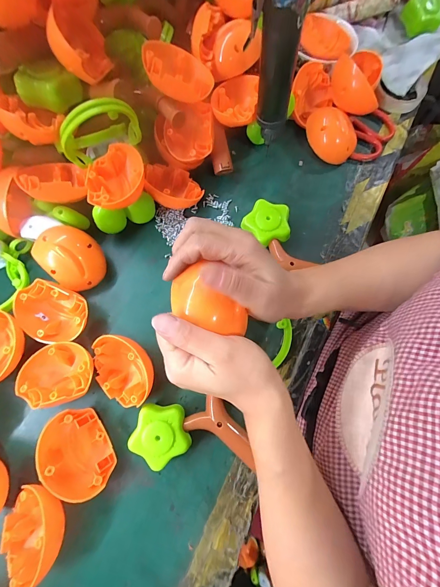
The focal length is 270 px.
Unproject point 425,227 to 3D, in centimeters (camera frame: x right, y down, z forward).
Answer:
(75.5, -24.4, 100.6)

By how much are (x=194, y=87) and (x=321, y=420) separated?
423 millimetres

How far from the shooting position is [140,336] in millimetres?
369

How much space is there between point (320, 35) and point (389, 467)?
22.74 inches

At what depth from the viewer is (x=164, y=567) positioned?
0.306m

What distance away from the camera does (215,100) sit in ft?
1.277

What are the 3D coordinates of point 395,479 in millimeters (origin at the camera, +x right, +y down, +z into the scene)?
(111, 118, 174)

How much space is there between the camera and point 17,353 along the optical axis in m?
0.344

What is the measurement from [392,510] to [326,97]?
54.3 centimetres

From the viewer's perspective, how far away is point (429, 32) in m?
0.522

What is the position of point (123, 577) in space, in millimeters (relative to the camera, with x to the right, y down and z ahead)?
(-108, 318, 306)

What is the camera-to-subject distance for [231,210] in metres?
0.420

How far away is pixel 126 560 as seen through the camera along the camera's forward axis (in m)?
0.310

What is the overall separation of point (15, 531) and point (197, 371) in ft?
1.025

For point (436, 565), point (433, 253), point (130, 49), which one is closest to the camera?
point (436, 565)

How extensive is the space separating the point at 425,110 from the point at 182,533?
1.414 m

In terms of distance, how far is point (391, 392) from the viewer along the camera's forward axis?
0.202m

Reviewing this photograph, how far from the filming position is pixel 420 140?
99.4 cm

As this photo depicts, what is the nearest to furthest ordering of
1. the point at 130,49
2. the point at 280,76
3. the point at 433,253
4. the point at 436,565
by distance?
the point at 436,565
the point at 433,253
the point at 280,76
the point at 130,49

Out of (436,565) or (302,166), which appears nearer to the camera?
(436,565)

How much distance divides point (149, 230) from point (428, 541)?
41.0 centimetres

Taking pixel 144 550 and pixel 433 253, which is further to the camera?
pixel 144 550
